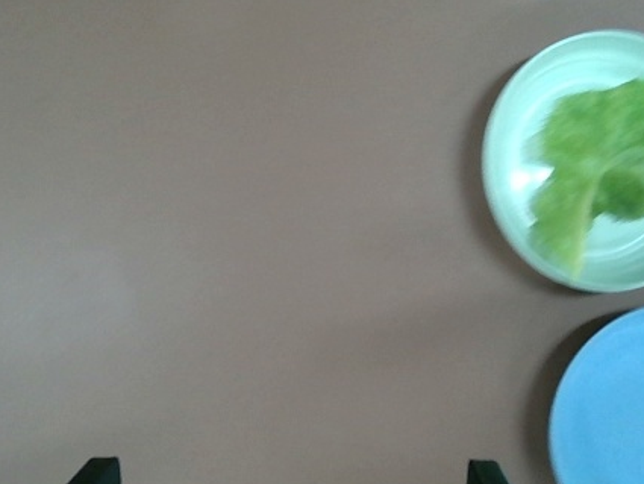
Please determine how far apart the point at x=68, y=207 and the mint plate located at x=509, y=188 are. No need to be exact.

34 centimetres

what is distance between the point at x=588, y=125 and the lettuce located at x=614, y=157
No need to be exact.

3 centimetres

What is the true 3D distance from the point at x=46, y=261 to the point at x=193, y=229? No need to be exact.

11 centimetres

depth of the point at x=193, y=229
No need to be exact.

45 centimetres

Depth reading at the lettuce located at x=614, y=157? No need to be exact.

45 centimetres

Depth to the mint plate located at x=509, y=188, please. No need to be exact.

46 centimetres

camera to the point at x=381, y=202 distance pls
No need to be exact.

46 centimetres

